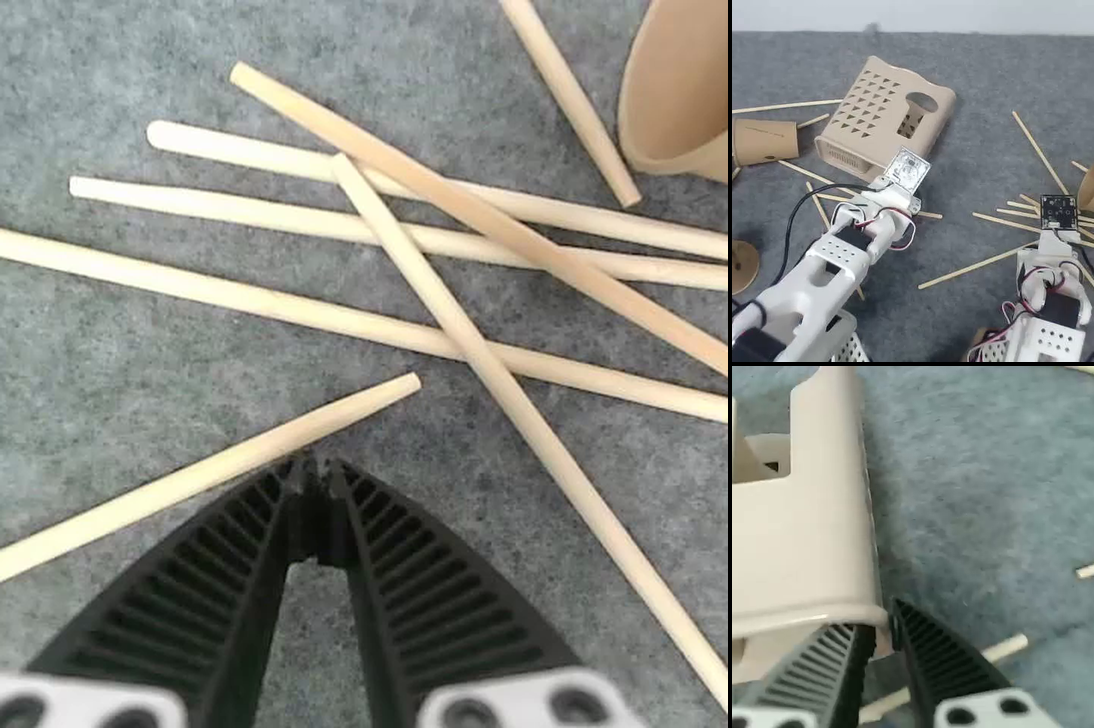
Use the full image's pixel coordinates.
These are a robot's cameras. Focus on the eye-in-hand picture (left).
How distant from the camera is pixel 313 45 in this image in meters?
0.16

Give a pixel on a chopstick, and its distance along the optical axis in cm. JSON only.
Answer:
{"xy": [147, 508], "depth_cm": 13.9}

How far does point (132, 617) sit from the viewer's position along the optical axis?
87mm

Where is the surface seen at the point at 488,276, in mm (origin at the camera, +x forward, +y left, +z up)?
(157, -29, 20)

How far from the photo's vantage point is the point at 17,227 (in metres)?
0.15

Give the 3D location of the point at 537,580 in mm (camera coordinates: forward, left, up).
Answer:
(150, -37, -47)

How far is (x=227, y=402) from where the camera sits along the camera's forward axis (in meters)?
0.15

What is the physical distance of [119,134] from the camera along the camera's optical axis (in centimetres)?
15.1

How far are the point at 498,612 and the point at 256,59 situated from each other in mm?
128

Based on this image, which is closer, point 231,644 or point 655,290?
point 231,644

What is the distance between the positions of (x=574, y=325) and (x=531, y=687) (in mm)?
99

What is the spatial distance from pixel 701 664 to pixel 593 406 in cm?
5.8

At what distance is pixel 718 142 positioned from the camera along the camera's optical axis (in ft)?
0.40

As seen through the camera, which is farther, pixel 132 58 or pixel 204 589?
pixel 132 58

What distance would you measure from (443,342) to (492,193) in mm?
37

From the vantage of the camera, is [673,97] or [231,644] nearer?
[231,644]

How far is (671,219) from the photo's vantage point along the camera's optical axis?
16.5 centimetres

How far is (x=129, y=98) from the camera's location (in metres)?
0.15
